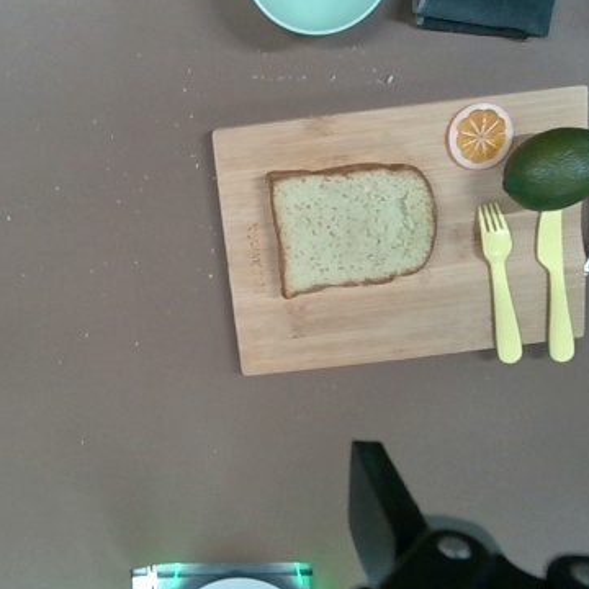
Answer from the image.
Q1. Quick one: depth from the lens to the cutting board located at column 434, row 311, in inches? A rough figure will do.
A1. 23

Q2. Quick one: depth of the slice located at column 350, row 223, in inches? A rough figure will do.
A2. 22

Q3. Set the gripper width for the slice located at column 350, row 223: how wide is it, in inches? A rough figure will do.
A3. 5

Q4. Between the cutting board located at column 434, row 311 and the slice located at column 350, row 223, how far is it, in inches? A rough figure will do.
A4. 5

